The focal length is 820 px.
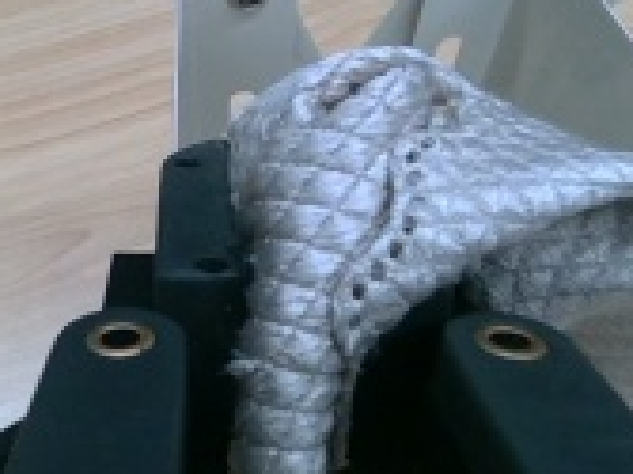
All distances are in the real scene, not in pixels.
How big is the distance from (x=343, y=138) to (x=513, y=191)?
0.019 meters

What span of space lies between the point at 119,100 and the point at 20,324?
10.7 centimetres

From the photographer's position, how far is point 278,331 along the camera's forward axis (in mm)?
81

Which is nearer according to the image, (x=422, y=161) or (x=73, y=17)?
(x=422, y=161)

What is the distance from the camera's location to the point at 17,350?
278 mm

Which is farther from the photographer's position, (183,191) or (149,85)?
(149,85)

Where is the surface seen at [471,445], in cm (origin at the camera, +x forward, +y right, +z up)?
(7.0, 1.2, -1.6)

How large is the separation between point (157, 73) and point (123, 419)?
0.993ft

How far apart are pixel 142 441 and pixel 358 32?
0.330 m

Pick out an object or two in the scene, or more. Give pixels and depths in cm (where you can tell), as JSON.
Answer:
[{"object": "upright plates", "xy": [596, 89]}, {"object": "folded quilted cloth", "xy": [388, 202], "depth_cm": 8.7}]

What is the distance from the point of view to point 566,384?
0.072 meters

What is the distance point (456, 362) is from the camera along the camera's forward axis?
7.5 cm

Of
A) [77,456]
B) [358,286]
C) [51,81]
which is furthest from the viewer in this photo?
[51,81]

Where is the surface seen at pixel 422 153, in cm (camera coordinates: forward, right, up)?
(9.1, 1.1, 0.9)

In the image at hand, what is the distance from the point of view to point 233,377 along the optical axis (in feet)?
0.271

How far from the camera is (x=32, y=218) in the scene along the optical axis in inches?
12.01

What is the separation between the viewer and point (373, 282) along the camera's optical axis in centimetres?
8.2

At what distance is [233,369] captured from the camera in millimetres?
82
